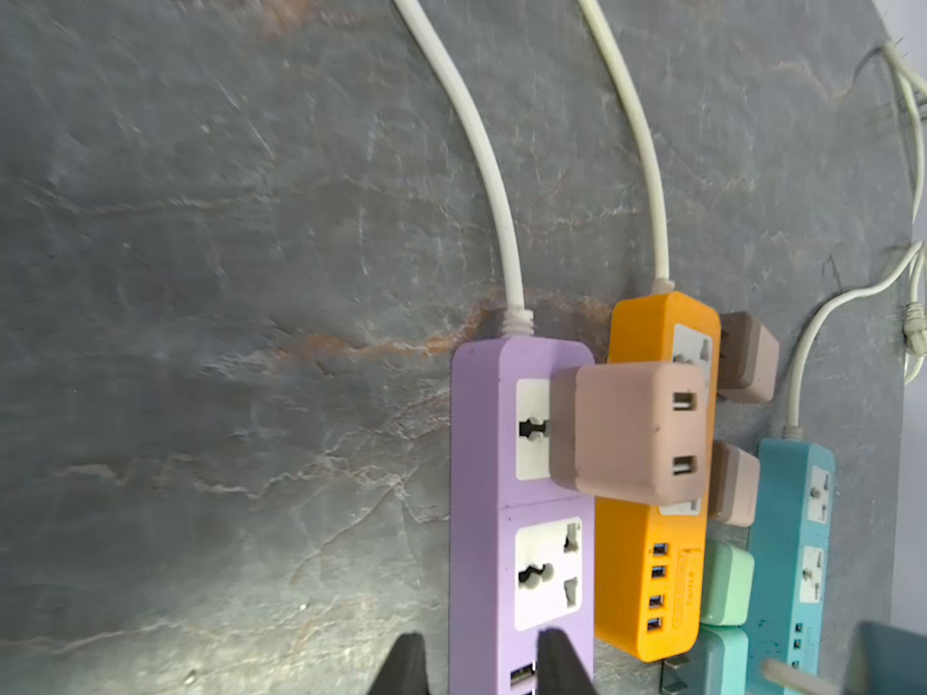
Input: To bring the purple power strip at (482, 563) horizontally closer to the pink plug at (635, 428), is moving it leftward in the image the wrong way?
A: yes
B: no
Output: A
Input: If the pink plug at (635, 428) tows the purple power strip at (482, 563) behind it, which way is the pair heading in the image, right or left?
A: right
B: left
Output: A
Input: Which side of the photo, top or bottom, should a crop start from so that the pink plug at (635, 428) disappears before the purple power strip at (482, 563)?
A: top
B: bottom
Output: A
